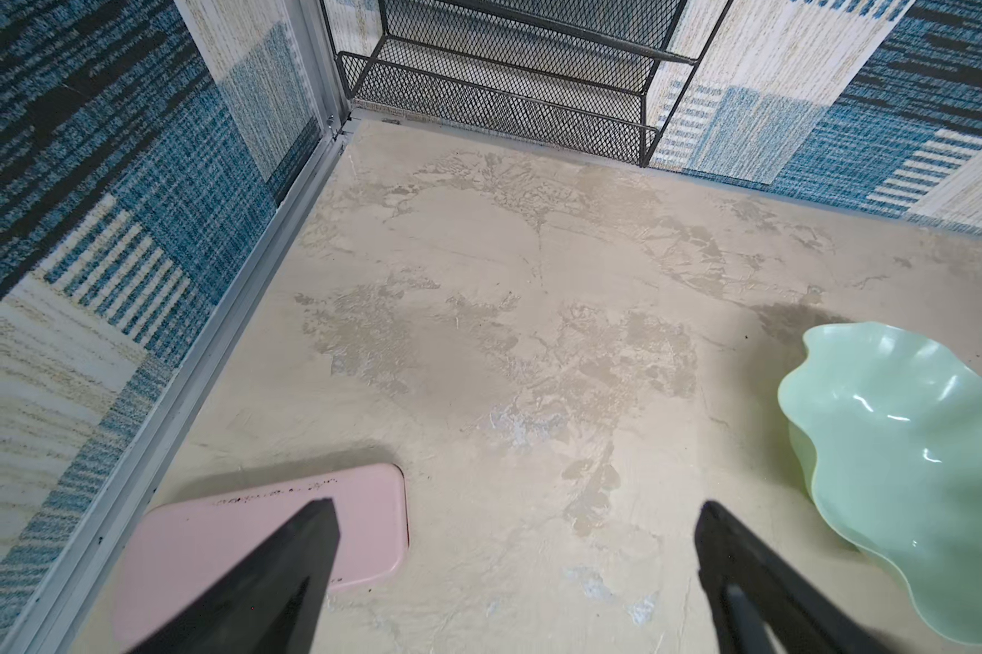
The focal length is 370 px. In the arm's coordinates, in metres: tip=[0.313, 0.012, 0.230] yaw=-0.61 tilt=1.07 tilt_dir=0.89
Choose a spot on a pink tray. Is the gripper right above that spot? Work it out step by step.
Pink tray: at (191, 539)
Spot straight below the gripper: (475, 564)
Offset right in the picture ≈ -0.177 m
Offset up in the picture ≈ 0.012 m
Picture right, in the arm's axes = (cos(yaw), sin(yaw)) = (cos(-0.61), sin(-0.61)) = (0.820, -0.573)
Picture up, in the arm's axes = (-sin(yaw), cos(yaw)) = (0.573, 0.820)
Move = offset right × picture right + offset up × picture up = -0.177 × (0.820, -0.573) + 0.012 × (0.573, 0.820) = (-0.138, 0.111) m
Target = tip + move = (0.313, 0.012) + (-0.138, 0.111) = (0.175, 0.123) m
Length of the move = √((-0.138)² + 0.111²) = 0.177 m
Lined up (within 0.02 m)? 0.177 ≥ 0.02, so no
